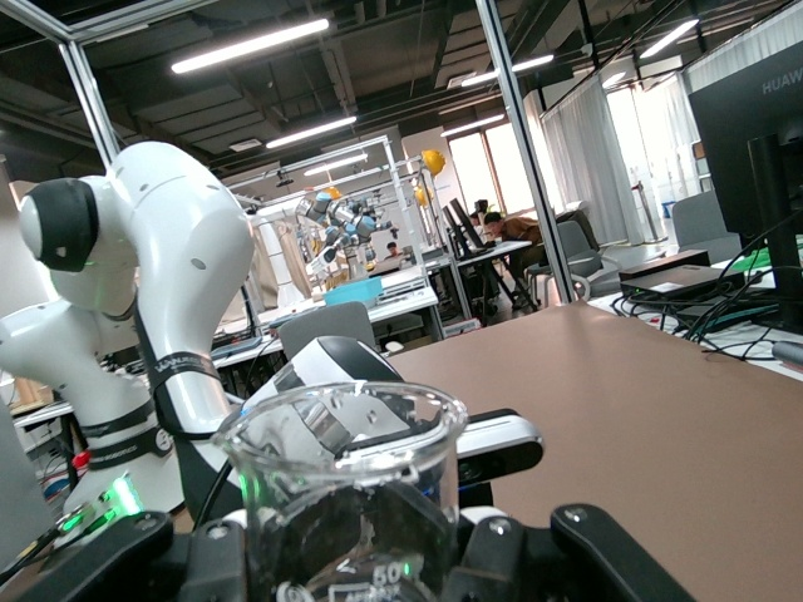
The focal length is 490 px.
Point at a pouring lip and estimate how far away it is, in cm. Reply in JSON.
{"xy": [422, 450], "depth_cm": 9.9}
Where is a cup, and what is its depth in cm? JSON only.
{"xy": [346, 467], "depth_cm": 9.3}
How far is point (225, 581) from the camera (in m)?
0.092
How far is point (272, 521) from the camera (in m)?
0.097
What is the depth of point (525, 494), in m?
0.575
